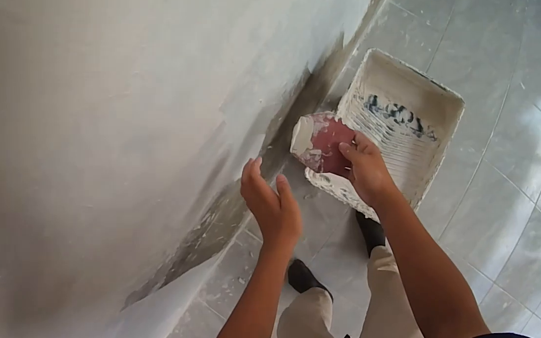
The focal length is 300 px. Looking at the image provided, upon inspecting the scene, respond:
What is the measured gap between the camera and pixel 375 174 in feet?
1.387

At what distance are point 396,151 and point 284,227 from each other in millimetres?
404

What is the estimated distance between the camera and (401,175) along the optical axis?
680mm

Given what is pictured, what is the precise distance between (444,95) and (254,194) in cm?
53.4

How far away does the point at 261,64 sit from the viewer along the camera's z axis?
1.458 ft

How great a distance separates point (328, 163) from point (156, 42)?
0.350 metres

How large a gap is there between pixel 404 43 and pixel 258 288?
3.875 ft

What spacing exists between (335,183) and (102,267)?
0.526m

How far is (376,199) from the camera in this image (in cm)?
42.7

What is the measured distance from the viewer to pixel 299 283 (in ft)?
3.797

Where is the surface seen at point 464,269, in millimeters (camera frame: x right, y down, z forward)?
(824, 427, 1028)

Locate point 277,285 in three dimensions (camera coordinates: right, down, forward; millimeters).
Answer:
(12, 164, 401)

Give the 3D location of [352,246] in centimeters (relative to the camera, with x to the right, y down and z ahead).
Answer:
(32.2, 30.3, 112.4)

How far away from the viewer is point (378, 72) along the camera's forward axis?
71.5 centimetres

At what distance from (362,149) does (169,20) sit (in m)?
0.352

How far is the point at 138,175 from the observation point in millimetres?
321

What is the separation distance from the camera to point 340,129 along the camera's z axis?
49.3 cm

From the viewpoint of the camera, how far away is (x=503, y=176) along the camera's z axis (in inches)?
40.22
